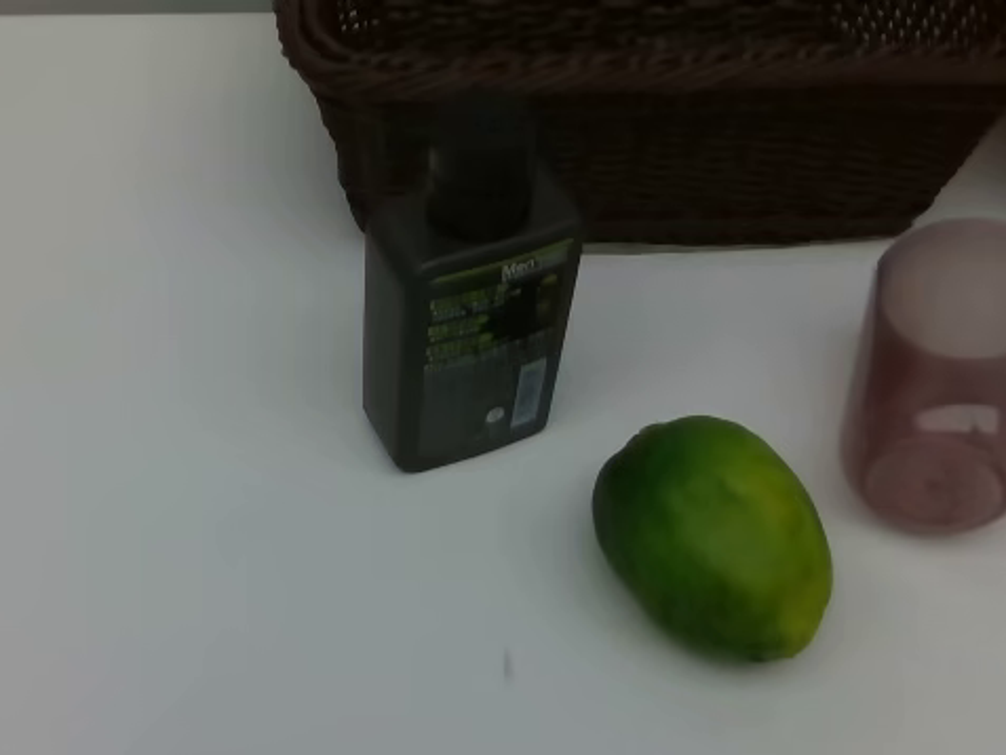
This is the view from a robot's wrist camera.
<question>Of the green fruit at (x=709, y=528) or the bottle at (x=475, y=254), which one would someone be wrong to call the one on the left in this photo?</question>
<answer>the green fruit</answer>
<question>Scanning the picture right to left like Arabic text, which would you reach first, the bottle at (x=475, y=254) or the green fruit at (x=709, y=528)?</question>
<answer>the green fruit</answer>
